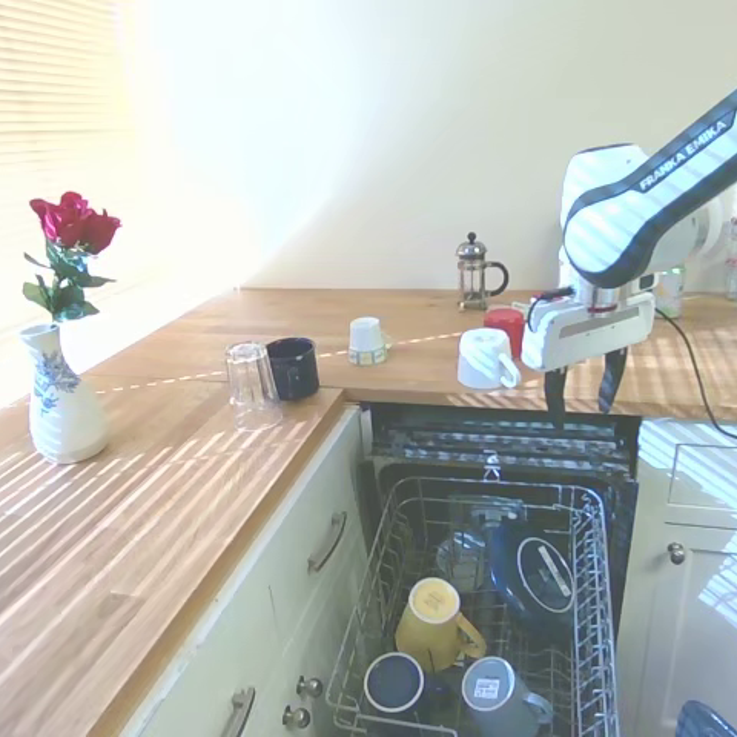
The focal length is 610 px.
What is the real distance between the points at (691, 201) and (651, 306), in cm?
28.9
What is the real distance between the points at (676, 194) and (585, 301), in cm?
21.3
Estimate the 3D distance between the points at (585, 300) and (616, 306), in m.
0.057
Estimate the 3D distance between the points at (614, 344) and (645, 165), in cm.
29.4
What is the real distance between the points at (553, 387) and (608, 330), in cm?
10.0
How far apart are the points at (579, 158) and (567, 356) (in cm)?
23.2
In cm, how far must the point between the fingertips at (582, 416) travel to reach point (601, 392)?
4.6
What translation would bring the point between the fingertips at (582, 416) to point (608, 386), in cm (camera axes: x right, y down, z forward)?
3.5, -4.2, -0.2
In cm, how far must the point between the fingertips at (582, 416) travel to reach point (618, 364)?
8.4
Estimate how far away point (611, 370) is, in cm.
82.0
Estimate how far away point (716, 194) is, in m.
0.519
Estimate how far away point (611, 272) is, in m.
0.591
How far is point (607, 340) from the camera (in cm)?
78.1
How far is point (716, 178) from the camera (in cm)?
50.4
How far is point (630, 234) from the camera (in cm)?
56.6
